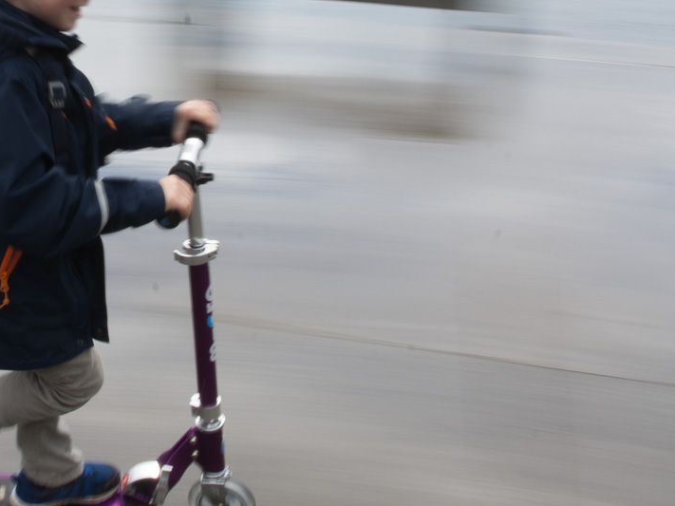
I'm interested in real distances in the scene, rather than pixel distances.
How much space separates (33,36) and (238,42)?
5415mm

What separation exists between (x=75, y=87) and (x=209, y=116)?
34 cm

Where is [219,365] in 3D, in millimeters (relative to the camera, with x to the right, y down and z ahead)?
(-368, 348, 3290)

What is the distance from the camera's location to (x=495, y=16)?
7.61 meters

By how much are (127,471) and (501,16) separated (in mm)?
5461

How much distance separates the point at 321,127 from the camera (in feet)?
18.4

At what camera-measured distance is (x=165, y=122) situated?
2316 millimetres

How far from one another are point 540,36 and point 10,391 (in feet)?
20.7

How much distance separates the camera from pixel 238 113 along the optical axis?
5.80 metres

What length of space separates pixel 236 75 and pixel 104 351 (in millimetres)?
3673

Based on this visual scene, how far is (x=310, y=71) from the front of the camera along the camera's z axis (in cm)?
677

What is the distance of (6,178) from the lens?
1.83 m

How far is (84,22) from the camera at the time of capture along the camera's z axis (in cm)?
774

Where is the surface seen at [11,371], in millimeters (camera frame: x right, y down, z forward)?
(-699, 257, 2219)

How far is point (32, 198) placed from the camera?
1.86 m

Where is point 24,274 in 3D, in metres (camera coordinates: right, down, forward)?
(-0.63, 0.05, 2.08)

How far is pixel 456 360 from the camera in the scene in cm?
345
